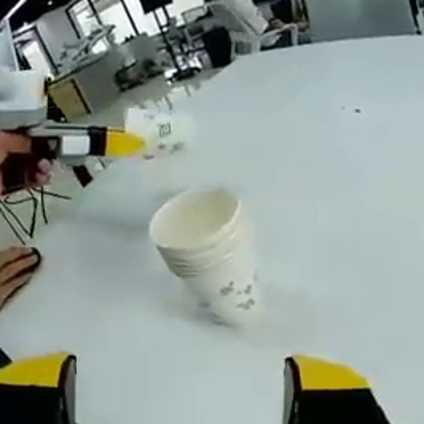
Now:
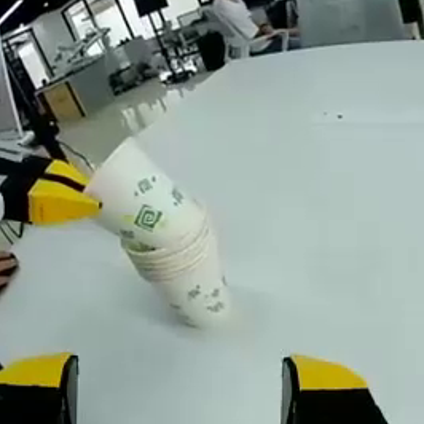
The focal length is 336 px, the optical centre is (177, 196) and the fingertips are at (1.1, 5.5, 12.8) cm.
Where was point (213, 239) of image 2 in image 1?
[247, 234]
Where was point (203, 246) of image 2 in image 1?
[237, 241]
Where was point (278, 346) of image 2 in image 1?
[293, 346]
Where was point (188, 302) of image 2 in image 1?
[220, 299]
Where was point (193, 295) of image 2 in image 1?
[225, 292]
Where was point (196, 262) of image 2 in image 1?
[230, 258]
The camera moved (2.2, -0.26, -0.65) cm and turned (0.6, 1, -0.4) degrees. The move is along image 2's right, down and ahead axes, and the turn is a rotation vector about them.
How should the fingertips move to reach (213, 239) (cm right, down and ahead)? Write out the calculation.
Match in image 1: (247, 234)
Lens distortion: small
With the camera's turn undone = (247, 234) rotated by (-0.6, -1, 0.4) degrees = (241, 238)
Parallax in x = 241 - 213 = 28 px
Pixels from centre = 241 - 177 = 64 px
Depth = (focal length · move right - pixels from centre · move ahead) / parallax = (336 · 2.2 - 64 · (-0.65)) / 28 = (739.2 - (-41.6)) / 28 = 780.8 / 28 = 27.9 cm
Right of the camera = (x - centre x) · depth / focal length = (213 - 177) · 27.9 / 336 = 3.0 cm
Down from the camera = (y - centre y) · depth / focal length = (239 - 196) · 27.9 / 336 = 3.6 cm
From the fingertips = (right, down, depth) - fingertips = (3.0, 3.6, 27.9) - (1.1, 5.5, 12.8) = (1.9, -1.9, 15.1) cm
Would the fingertips close on that exact spot? no
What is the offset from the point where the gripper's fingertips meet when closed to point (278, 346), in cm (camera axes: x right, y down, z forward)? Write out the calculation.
Match in image 1: (293, 346)
Lens distortion: too large to triangulate
Estimated depth ≈ 25.1 cm
Right of the camera ≈ 8.3 cm
Down from the camera ≈ 12.5 cm
From the fingertips = (right, down, depth) - fingertips = (8.3, 12.5, 25.1) - (1.1, 5.5, 12.8) = (7.2, 7.0, 12.3) cm
Would the fingertips close on that exact spot? no
